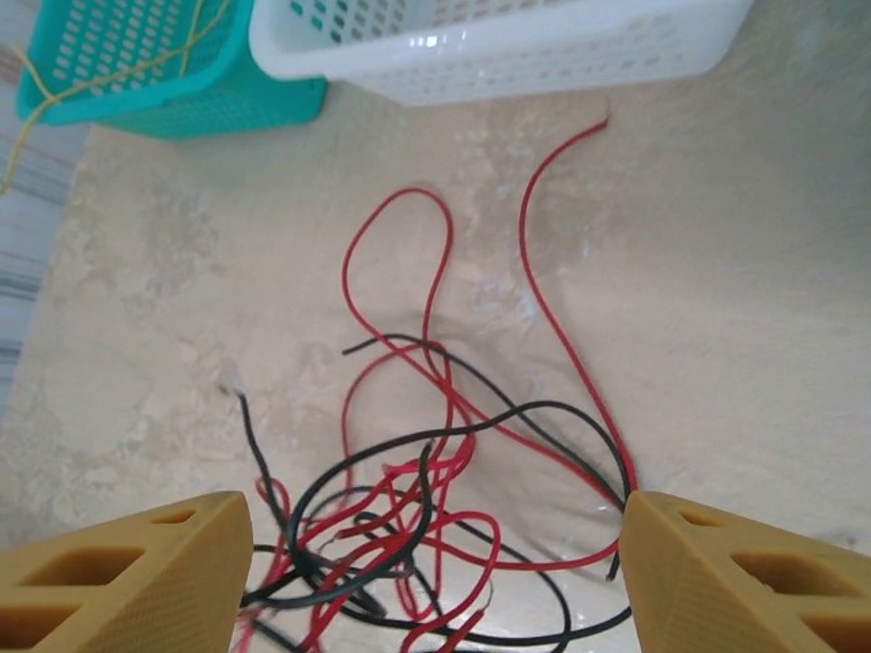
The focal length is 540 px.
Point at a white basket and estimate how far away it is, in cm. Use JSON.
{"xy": [415, 51], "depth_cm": 23.4}
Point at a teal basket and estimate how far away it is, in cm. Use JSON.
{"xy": [86, 40], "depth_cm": 45.2}
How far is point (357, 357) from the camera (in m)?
0.347
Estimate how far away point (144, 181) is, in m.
0.505
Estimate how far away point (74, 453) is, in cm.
47.8
